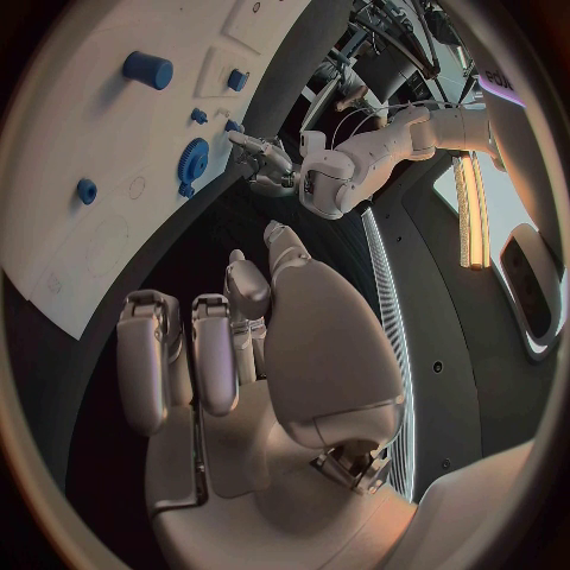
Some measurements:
Which one is deeper in the image, the gear at (194, 156) or pixel (372, 284)? Format: JSON
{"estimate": "pixel (372, 284)"}
Find the depth of pixel (207, 149). [feet] Format: JSON
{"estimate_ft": 0.6}
Estimate how far from the lens pixel (411, 340) is. [feet] Format: JSON
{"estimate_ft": 3.8}
Depth reading at pixel (387, 206) (feet)? Format: JSON
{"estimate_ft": 7.2}
Depth estimate for pixel (381, 266), please. [feet] Format: JSON
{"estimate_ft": 6.1}
